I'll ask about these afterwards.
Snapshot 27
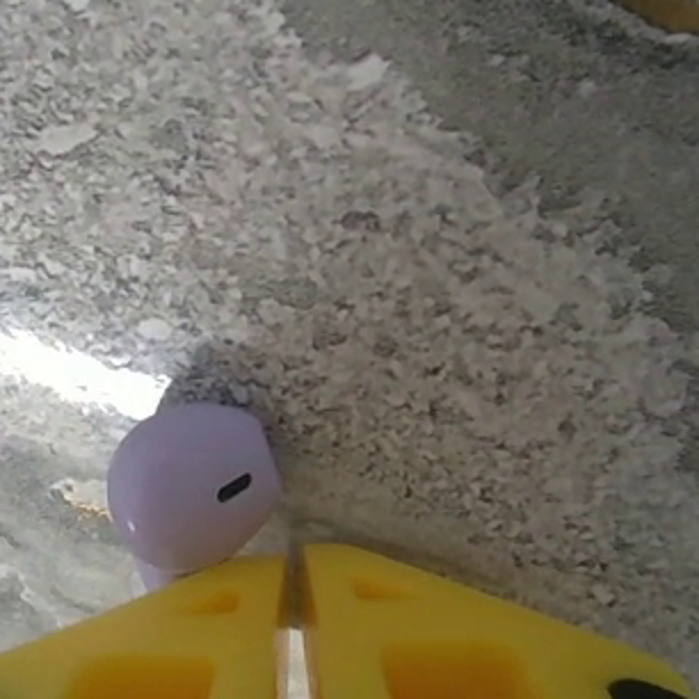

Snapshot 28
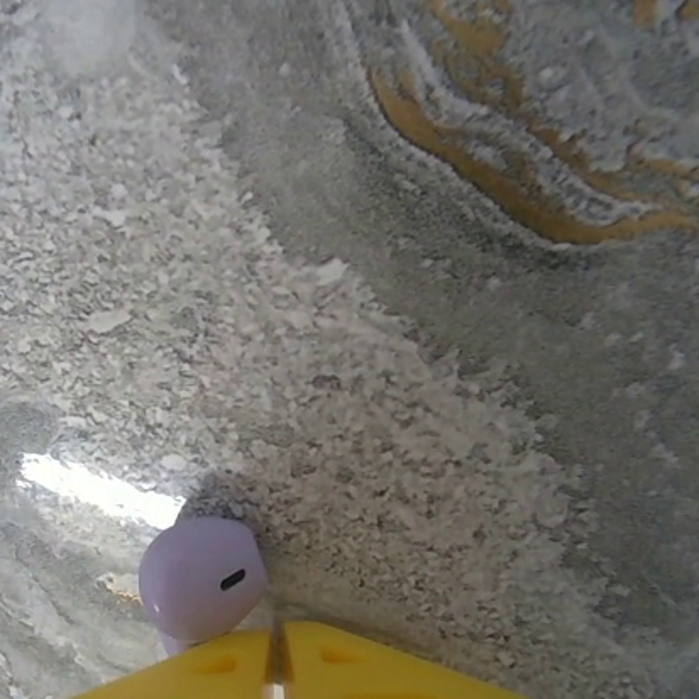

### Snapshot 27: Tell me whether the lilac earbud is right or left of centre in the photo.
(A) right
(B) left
B

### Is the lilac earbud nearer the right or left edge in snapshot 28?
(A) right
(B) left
B

